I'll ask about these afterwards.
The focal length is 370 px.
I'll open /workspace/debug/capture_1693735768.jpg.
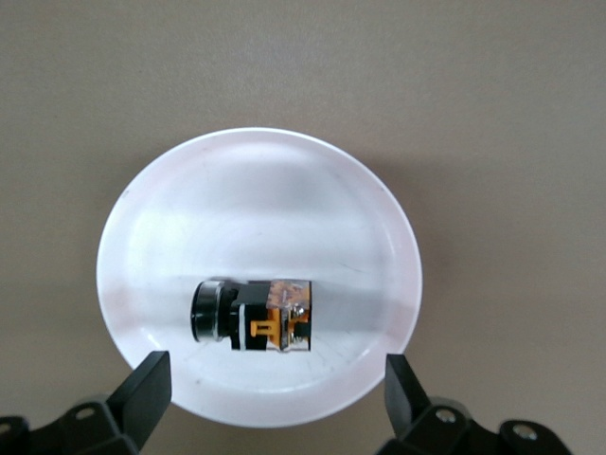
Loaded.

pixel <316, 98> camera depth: 199mm
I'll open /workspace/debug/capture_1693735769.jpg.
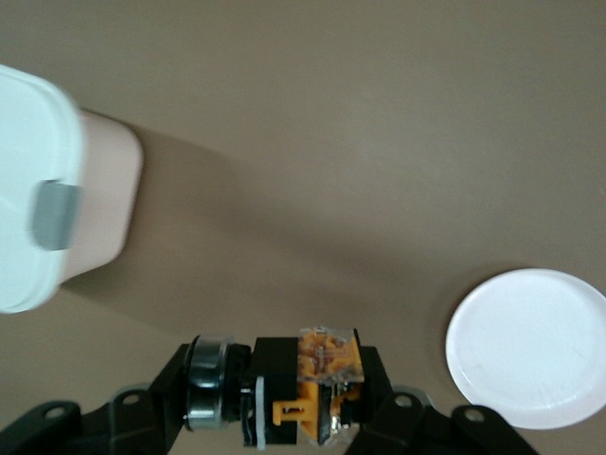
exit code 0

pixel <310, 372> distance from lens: 126mm
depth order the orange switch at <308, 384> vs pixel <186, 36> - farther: Pixel <186, 36>
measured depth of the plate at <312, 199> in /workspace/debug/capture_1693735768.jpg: 211mm
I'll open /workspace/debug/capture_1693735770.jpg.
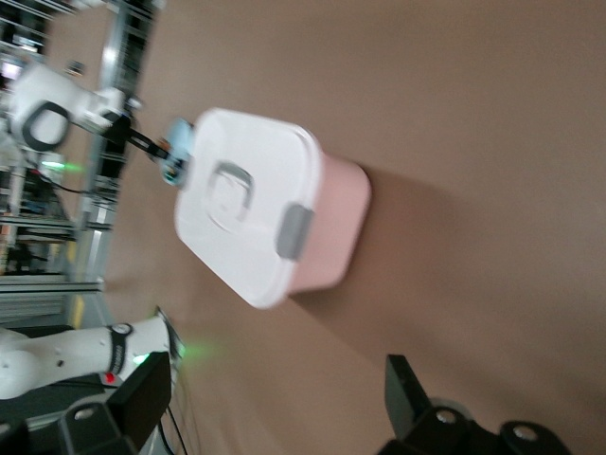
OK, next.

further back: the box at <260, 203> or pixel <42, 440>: The box at <260, 203>
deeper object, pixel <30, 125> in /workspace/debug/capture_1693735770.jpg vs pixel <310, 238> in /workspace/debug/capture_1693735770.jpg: Pixel <30, 125> in /workspace/debug/capture_1693735770.jpg
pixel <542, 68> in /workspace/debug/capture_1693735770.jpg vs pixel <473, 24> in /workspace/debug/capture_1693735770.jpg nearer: Pixel <542, 68> in /workspace/debug/capture_1693735770.jpg
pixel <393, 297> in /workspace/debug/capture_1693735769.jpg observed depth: 442mm
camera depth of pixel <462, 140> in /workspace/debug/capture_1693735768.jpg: 205mm
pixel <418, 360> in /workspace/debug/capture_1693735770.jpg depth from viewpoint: 464mm
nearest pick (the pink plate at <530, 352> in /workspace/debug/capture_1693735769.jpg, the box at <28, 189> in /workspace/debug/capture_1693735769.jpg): The box
